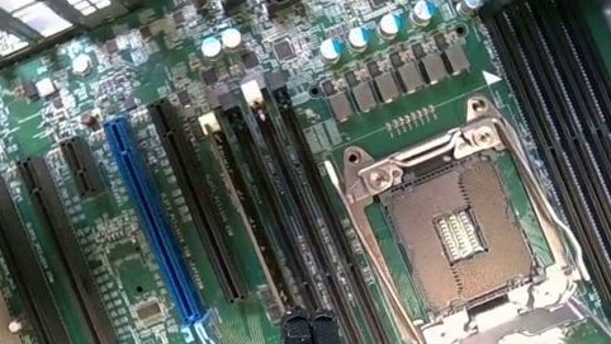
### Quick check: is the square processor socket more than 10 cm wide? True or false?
False

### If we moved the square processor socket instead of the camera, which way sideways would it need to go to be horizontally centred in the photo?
left

